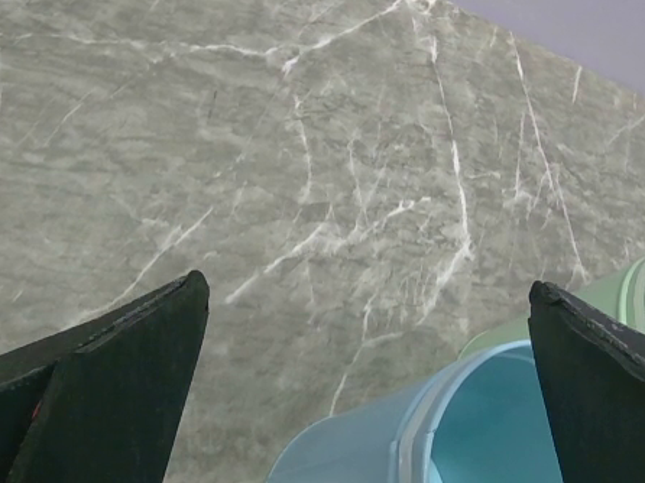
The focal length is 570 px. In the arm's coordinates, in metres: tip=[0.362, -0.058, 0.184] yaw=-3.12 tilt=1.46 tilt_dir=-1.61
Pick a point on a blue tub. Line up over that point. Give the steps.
Blue tub: at (405, 480)
Spot straight below the gripper: (212, 420)
Offset right in the image ≈ 0.029 m
Offset up in the image ≈ -0.041 m
Image right, in the arm's axes = (cos(yaw), sin(yaw)) = (cos(-3.12), sin(-3.12)) = (-1.000, -0.022)
Image up, in the arm's axes = (-sin(yaw), cos(yaw)) = (0.022, -1.000)
Move = offset right × image right + offset up × image up = 0.029 × (-1.000, -0.022) + (-0.041) × (0.022, -1.000) = (-0.030, 0.040) m
New position = tip + move = (0.362, -0.058) + (-0.030, 0.040) = (0.332, -0.018) m
Length of the move = √((-0.030)² + 0.040²) = 0.050 m
Lined up already (within 0.02 m)? 0.050 ≥ 0.02, so no
